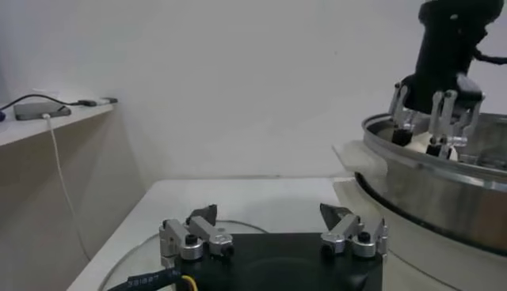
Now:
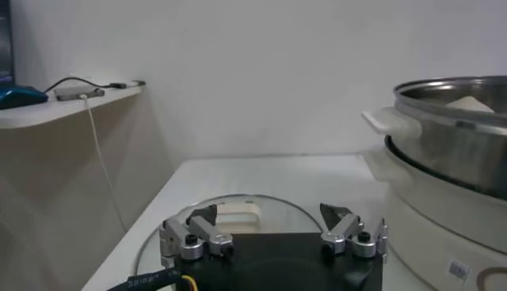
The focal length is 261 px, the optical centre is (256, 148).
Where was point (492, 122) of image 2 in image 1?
[448, 168]
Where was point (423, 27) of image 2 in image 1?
[390, 59]
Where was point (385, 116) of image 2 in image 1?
[354, 151]
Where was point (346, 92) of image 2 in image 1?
[319, 117]
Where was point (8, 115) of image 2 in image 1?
out of view
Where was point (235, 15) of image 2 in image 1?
[212, 38]
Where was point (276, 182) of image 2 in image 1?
[249, 206]
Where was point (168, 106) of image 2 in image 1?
[140, 125]
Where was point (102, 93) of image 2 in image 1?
[68, 112]
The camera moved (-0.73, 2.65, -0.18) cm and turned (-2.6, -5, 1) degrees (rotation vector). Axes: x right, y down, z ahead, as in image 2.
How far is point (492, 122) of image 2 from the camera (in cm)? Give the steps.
Match in image 1: (448, 168)
Lens distortion: small
Corrected for the turn = (448, 168) rotated by (2.6, 5, -1) degrees = (485, 153)
Shift in y = 153 − 122 = 31 px
Pixels from centre = 153 − 148 = 5 px
Depth = (focal length × move down − pixels from centre × move ahead) ÷ shift = (261 × 2.65 − 5 × (-0.18)) ÷ 31 = (691.65 − (-0.9)) ÷ 31 = 692.55 ÷ 31 = 22.3 cm
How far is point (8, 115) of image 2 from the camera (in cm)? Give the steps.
Match in image 1: out of view, so can't triangulate
Depth ≈ 40.5 cm
